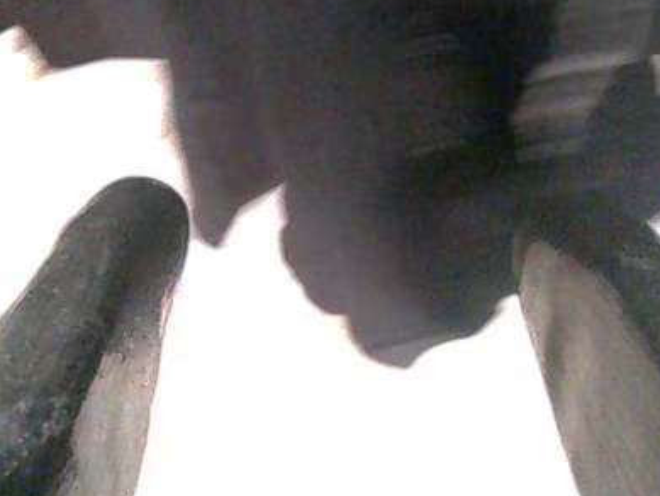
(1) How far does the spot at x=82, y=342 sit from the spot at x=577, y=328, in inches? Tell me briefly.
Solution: Just about 2.2 inches.
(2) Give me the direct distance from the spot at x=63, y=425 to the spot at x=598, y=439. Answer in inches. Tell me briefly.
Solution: Looks like 2.3 inches.
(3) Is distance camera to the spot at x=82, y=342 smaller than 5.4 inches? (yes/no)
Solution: Yes
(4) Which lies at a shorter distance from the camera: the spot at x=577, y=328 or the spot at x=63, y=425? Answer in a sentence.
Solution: Pretty sure it's the spot at x=63, y=425.
